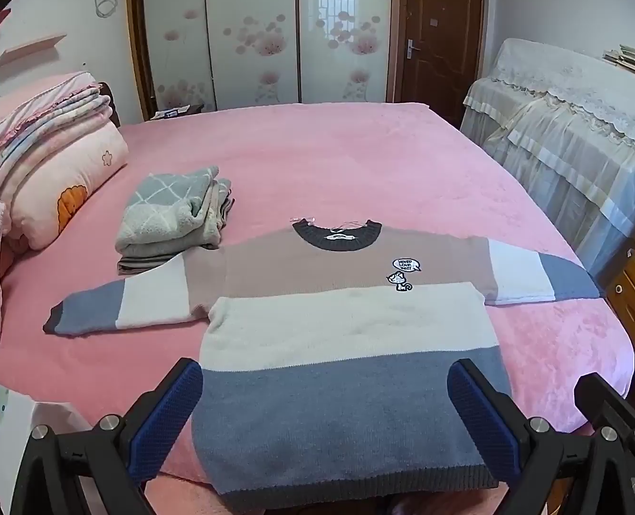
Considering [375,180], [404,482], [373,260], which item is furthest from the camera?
[375,180]

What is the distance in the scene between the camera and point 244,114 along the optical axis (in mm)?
1450

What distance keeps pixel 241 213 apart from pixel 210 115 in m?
1.200

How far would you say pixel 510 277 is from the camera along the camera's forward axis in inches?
18.46

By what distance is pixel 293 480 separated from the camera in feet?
0.908

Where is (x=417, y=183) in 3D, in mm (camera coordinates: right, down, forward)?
(269, -205, 745)

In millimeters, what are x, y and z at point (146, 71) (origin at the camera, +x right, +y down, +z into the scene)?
(-1468, -1639, 1823)

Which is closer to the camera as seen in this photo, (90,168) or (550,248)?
(550,248)

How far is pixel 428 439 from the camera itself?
11.47 inches

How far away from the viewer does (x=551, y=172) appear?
1.022 meters

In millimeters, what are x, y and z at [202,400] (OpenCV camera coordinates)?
(-153, 185, 330)

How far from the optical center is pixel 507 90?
1.334 meters

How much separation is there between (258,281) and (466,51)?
324.4 cm

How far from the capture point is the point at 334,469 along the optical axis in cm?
28.0

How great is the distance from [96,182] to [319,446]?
1100 millimetres

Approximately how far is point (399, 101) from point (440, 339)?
290.9cm

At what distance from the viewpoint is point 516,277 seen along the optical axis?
0.470 m

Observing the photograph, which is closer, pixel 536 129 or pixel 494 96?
pixel 536 129

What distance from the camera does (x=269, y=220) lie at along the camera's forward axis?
63.2 centimetres

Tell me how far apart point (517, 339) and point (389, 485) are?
303 mm

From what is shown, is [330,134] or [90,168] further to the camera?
[330,134]

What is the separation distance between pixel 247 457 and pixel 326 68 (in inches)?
94.32

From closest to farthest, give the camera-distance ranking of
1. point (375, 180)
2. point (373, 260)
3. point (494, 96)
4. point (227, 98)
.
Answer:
point (373, 260), point (375, 180), point (494, 96), point (227, 98)
